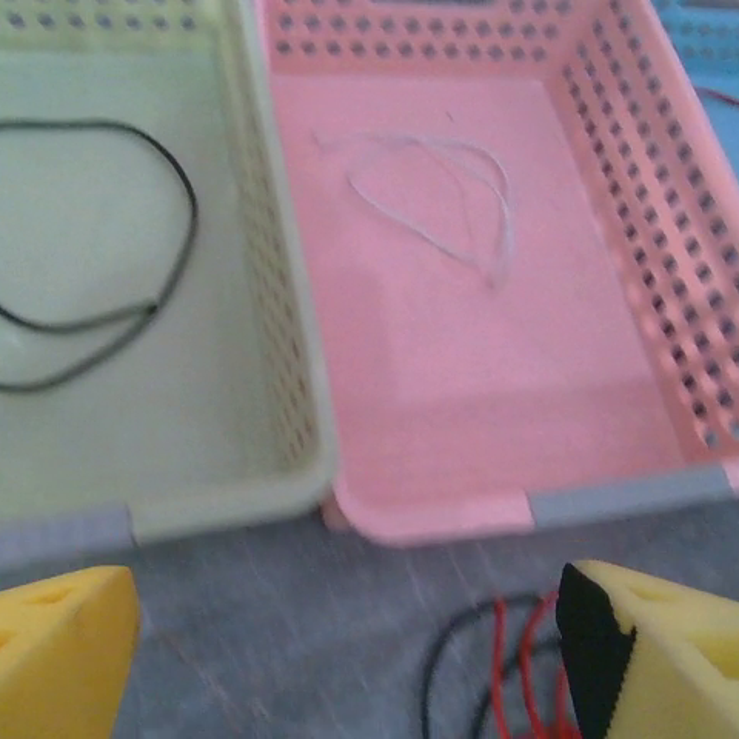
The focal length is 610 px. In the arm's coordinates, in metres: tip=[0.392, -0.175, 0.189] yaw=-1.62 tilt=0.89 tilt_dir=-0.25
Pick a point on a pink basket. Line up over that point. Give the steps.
Pink basket: at (639, 373)
Going straight down, the gripper lands at: (248, 623)
Offset right in the image: about 0.202 m
Offset up in the image: about 0.124 m
Image right, in the arm's axes = (cos(yaw), sin(yaw)) = (cos(-1.62), sin(-1.62)) = (-0.049, -0.999)
Image up, in the arm's axes = (-sin(yaw), cos(yaw)) = (0.999, -0.049)
Move = offset right * image right + offset up * image up = 0.202 * (-0.049, -0.999) + 0.124 * (0.999, -0.049) = (0.114, -0.208) m
New position = tip + move = (0.392, -0.175) + (0.114, -0.208) = (0.506, -0.383) m
Distance to move = sqrt(0.114^2 + (-0.208)^2) = 0.237 m
Lined up already (within 0.02 m)? 0.237 >= 0.02, so no
